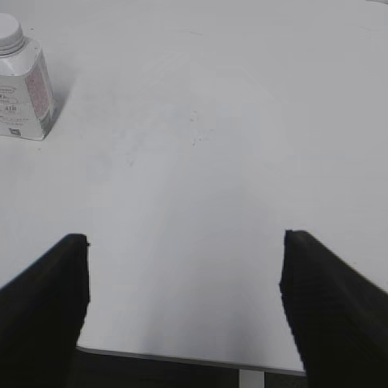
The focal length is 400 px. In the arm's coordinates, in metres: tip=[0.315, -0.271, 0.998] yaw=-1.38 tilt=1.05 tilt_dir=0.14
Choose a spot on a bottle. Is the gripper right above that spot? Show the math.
Bottle: pixel (11, 94)
Spot straight below the gripper: (159, 386)
Gap right in the image ≈ -0.151 m
Gap up in the image ≈ 0.246 m
Image right, in the arm's axes = (cos(yaw), sin(yaw)) = (cos(-1.38), sin(-1.38)) = (0.190, -0.982)
Image up, in the arm's axes = (-sin(yaw), cos(yaw)) = (0.982, 0.190)
Move = gap right × image right + gap up × image up = -0.151 × (0.190, -0.982) + 0.246 × (0.982, 0.190) = (0.213, 0.195) m
New position = tip + move = (0.315, -0.271) + (0.213, 0.195) = (0.528, -0.076) m
Distance to move = √(0.213² + 0.195²) = 0.289 m
Lined up (within 0.02 m)? 0.289 ≥ 0.02, so no
